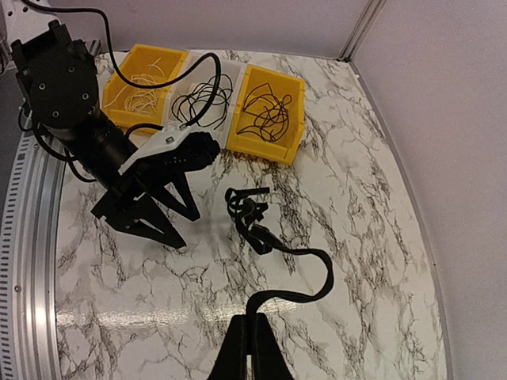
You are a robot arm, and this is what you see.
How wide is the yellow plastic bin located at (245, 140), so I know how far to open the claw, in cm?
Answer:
12.1 centimeters
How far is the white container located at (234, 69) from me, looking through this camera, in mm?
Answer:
508 millimeters
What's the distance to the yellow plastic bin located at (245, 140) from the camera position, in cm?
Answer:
46.2 centimeters
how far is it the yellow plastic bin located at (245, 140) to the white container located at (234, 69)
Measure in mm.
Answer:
163 millimeters
